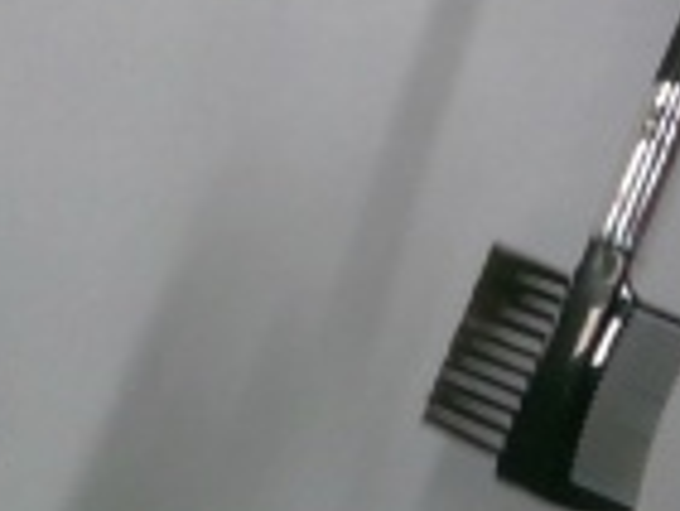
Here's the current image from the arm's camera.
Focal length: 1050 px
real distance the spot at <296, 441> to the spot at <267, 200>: 1.4 inches.
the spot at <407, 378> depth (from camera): 6.0 inches.
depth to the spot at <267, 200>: 6.2 inches.
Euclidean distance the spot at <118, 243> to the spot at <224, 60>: 1.3 inches.
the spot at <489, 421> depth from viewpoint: 6.0 inches.
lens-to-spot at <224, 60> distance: 6.3 inches.
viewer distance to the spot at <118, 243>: 6.0 inches.
